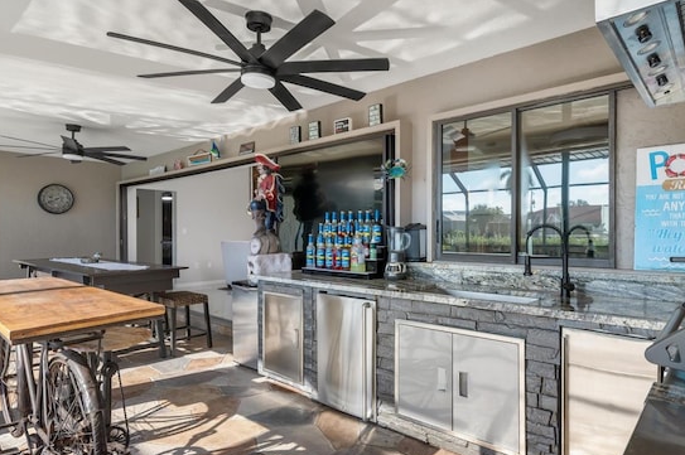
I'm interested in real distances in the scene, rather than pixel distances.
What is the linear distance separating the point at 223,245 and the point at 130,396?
236cm

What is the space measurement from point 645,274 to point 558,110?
43.2 inches

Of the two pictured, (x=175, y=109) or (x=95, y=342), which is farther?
(x=175, y=109)

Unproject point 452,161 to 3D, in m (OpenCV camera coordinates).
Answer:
(0.82, -0.48, 3.12)

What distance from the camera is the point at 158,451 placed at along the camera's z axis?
239cm

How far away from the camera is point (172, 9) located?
93.1 inches

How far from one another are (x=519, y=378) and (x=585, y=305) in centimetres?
48

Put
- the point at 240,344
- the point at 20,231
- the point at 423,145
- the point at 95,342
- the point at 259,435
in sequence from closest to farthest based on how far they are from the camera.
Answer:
the point at 95,342, the point at 259,435, the point at 423,145, the point at 240,344, the point at 20,231

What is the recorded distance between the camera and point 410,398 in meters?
2.48

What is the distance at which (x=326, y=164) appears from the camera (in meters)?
3.99

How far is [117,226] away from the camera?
24.8ft

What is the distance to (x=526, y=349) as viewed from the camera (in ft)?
6.62

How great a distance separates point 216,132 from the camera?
5.20 meters

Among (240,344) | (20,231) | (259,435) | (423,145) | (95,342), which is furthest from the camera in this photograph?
(20,231)

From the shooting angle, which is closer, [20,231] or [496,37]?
[496,37]

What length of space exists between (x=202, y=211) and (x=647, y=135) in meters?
6.75

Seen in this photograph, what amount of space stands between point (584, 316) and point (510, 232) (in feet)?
3.38

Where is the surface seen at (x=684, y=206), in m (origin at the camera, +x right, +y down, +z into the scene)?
(1.79, -0.11, 2.17)

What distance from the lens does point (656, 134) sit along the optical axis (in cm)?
226

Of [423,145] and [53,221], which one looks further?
[53,221]

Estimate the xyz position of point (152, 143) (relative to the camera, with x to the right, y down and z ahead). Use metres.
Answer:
(-2.59, -1.15, 5.84)

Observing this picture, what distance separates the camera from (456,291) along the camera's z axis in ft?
8.96

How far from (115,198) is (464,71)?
6.73 metres
